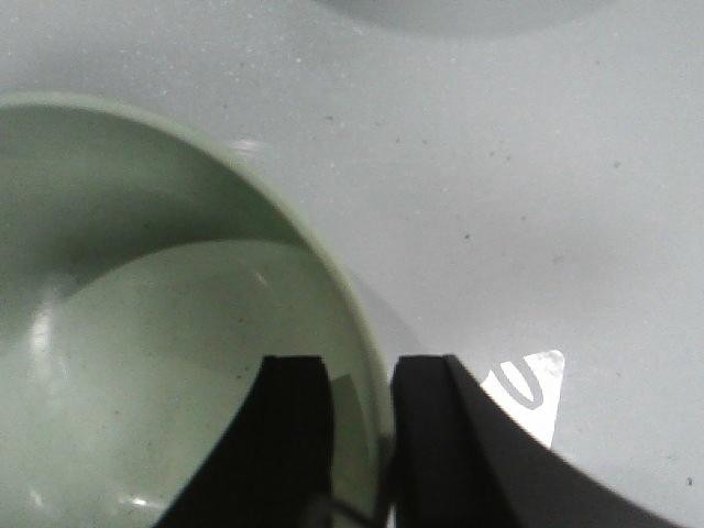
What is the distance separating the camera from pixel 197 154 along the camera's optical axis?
156mm

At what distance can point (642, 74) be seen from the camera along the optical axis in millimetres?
147

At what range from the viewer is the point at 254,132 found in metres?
0.16

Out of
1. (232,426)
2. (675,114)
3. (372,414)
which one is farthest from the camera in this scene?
(675,114)

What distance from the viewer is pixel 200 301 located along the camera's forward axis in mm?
156

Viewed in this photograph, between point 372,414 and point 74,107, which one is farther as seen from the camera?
point 74,107

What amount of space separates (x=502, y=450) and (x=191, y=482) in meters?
0.04

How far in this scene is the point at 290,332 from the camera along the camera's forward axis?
0.15 metres

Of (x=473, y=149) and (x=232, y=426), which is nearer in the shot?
(x=232, y=426)

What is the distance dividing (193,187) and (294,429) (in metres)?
0.08

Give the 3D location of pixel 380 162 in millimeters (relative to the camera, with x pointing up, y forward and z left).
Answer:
(26, 156, -9)

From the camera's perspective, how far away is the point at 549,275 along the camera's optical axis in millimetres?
155

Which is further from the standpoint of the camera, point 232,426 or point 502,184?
point 502,184

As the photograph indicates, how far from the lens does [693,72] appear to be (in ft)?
0.48

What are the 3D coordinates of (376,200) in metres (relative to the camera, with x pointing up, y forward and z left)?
(0.015, 0.158, -0.008)

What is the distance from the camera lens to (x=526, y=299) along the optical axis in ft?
0.51

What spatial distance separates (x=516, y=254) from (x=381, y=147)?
0.05 metres

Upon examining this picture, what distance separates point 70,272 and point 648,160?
0.539 feet

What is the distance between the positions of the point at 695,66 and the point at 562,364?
0.289 ft

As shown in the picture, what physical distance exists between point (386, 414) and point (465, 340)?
2.19 inches

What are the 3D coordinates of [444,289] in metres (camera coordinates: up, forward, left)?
(-0.011, 0.158, -0.028)

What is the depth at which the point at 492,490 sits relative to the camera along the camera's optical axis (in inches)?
2.88

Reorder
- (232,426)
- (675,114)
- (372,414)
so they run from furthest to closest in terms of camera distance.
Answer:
(675,114) > (372,414) > (232,426)
